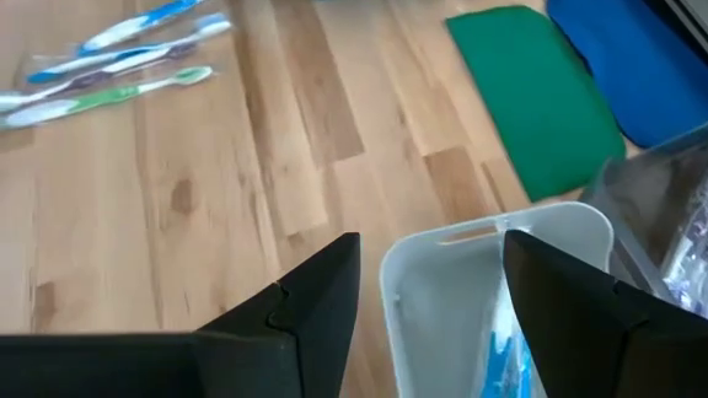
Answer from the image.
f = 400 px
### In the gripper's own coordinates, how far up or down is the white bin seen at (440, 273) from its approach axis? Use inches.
down 4.5 inches

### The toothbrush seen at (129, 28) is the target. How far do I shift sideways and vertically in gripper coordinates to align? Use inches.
left 10.7 inches, up 2.2 inches

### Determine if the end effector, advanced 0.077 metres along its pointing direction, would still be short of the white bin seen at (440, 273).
yes

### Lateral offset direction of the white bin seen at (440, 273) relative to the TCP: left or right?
right

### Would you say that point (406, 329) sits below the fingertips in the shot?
yes

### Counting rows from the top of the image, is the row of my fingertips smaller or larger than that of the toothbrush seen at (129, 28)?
larger

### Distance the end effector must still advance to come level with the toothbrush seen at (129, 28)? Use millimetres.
approximately 308 millimetres

